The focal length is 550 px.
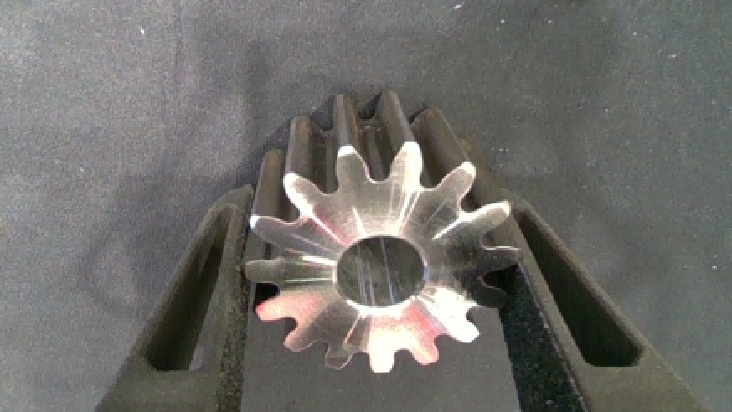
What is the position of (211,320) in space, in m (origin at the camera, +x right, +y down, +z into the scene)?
(-0.024, 0.017, 0.081)

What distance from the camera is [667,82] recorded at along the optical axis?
119 millimetres

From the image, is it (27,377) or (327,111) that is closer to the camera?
(327,111)

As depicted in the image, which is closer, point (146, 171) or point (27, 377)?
point (146, 171)

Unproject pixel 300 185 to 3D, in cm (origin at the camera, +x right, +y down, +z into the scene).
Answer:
(-1.1, -0.3, 8.9)

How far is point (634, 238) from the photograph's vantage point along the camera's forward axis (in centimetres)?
13.7

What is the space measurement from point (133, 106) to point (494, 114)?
0.08 metres

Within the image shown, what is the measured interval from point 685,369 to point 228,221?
136 millimetres

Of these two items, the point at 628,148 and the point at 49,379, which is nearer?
the point at 628,148

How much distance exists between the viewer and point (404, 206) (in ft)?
0.30

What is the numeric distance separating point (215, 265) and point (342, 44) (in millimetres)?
50

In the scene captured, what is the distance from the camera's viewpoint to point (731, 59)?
117 mm

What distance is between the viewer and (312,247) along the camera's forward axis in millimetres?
93

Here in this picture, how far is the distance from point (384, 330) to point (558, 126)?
5.8 cm

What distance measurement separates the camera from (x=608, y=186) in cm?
12.9

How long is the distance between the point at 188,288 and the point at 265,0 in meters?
0.06

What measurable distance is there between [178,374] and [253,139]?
6.0cm

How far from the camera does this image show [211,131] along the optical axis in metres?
0.12

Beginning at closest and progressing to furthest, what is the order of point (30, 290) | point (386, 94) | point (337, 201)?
point (337, 201) → point (386, 94) → point (30, 290)

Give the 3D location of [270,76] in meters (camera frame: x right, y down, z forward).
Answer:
(-0.020, -0.027, 0.111)

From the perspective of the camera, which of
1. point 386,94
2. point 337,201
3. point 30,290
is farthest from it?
point 30,290

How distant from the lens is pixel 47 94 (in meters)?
0.11

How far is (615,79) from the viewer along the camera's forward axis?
117 millimetres
